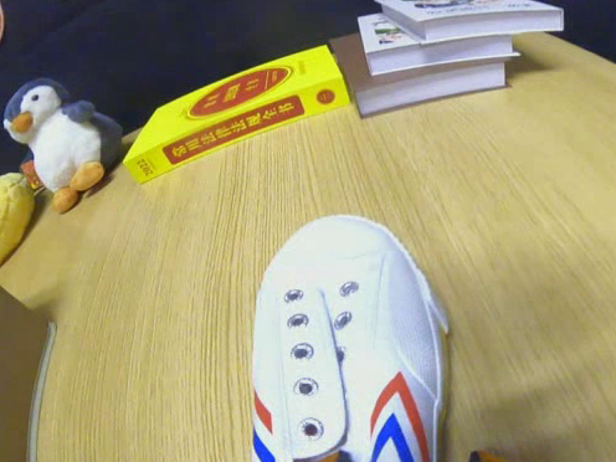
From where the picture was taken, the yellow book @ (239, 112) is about 17 inches away.
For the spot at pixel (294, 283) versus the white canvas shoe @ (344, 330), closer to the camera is the white canvas shoe @ (344, 330).
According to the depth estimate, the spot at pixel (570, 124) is 12 inches from the camera.
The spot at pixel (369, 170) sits 13 inches from the camera.
